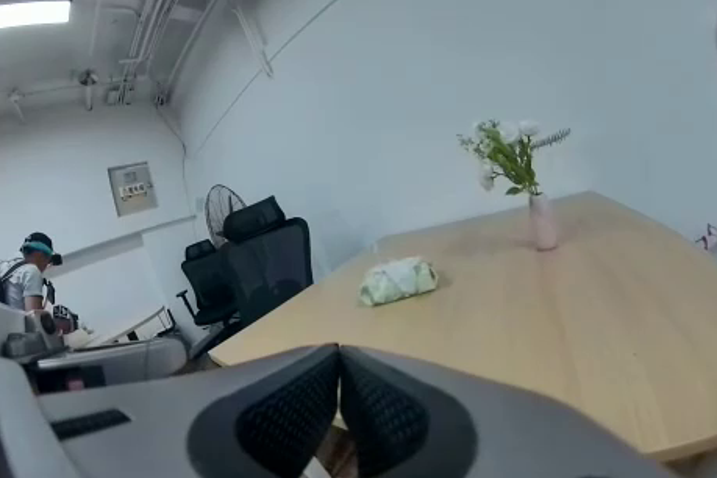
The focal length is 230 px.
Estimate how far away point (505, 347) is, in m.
0.252
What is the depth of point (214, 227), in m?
1.731
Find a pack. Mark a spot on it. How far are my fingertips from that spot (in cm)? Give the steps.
Where the fingertips would meet: at (333, 343), depth ≈ 10.7 cm
Pack: at (399, 283), depth ≈ 47.0 cm
Ahead = object depth − fingertip depth = 47.0 − 10.7 = 36.3 cm
Right of the fingertips ≈ 11.1 cm
Down from the fingertips ≈ 5.1 cm
Straight-line distance = √(ahead² + right² + down²) = √(36.3² + 11.1² + 5.1²) = 38.3 cm
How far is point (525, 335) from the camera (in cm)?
25.4
